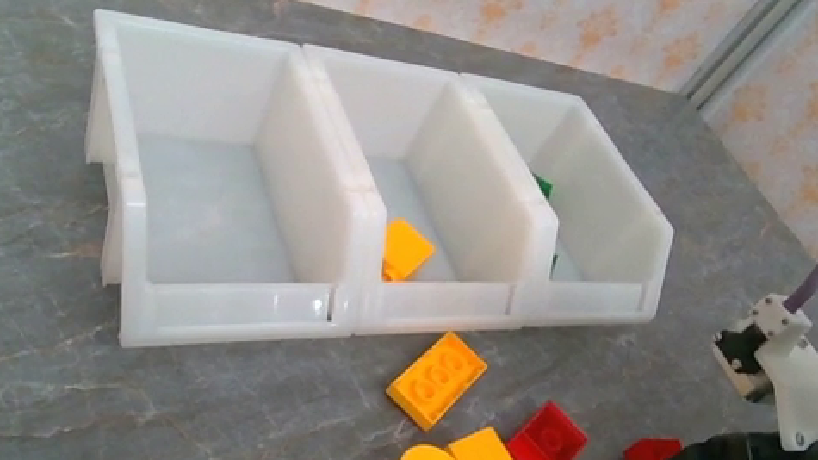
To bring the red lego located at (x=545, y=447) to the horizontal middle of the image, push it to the left.
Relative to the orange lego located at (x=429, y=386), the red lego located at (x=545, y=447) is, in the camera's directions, 0.06 metres right, 0.03 metres down and 0.01 metres back.
